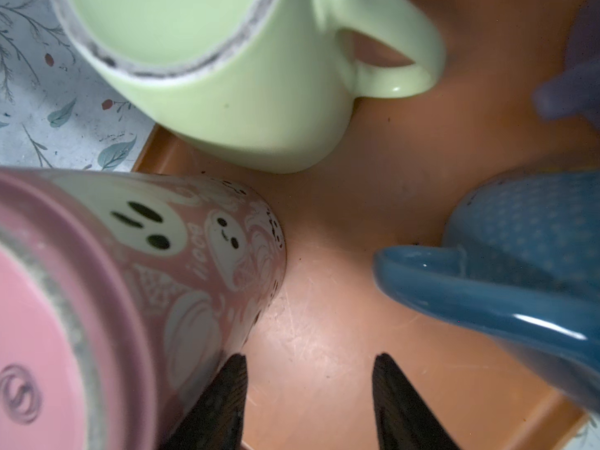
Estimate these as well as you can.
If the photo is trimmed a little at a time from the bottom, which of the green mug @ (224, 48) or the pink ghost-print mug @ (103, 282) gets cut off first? The pink ghost-print mug
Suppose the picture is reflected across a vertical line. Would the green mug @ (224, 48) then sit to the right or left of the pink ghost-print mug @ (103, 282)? Left
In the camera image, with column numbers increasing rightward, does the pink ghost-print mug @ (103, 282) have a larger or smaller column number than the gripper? Smaller
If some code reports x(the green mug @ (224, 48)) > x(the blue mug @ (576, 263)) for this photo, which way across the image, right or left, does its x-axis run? Left
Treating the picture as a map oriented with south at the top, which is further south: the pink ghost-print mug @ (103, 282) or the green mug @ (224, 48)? The green mug
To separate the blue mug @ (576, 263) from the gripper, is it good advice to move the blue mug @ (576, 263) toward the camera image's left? No
